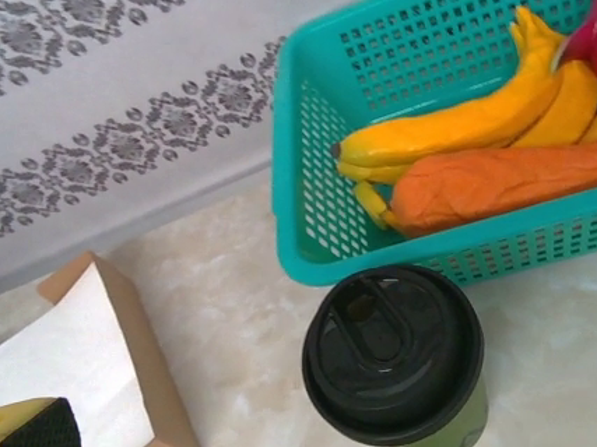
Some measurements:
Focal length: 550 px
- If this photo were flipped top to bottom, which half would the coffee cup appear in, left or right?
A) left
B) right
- B) right
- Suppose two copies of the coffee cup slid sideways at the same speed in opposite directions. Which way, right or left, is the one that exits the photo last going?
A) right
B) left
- B) left
